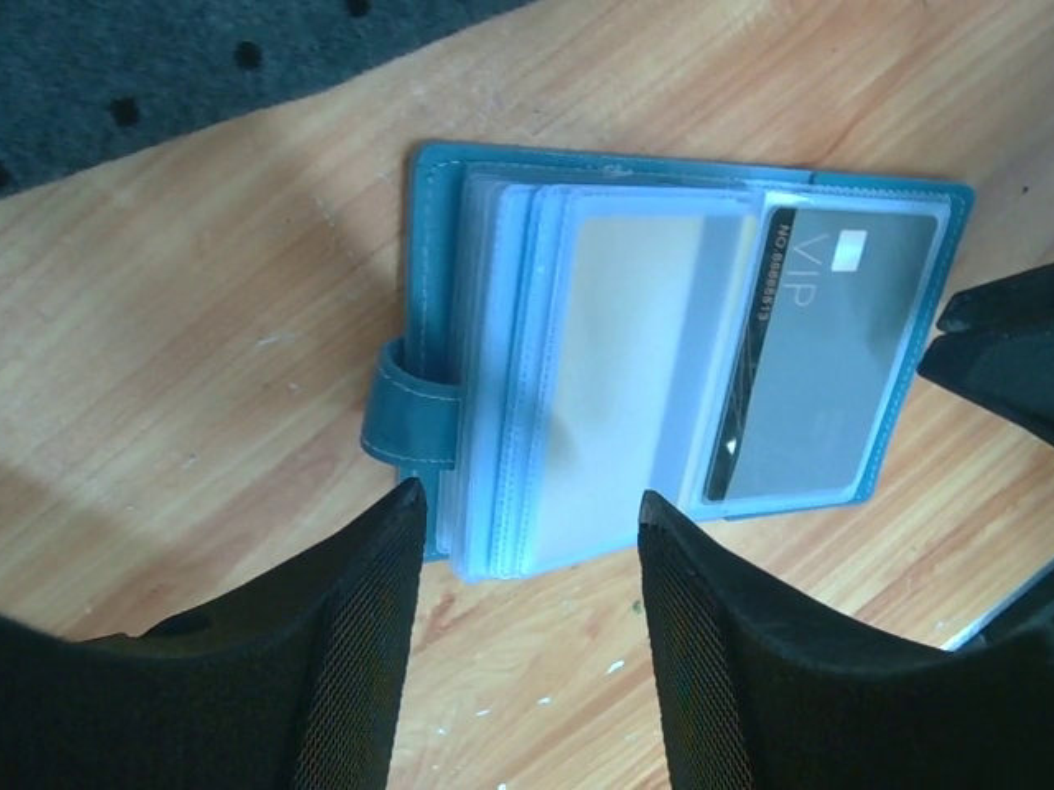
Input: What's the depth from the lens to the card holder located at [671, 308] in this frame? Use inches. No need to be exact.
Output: 6 inches.
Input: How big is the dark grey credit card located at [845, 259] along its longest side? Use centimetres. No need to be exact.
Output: 8 centimetres.
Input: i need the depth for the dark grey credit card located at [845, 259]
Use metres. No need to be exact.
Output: 0.19 metres.
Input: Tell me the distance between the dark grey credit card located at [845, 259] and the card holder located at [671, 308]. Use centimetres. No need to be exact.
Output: 6 centimetres.
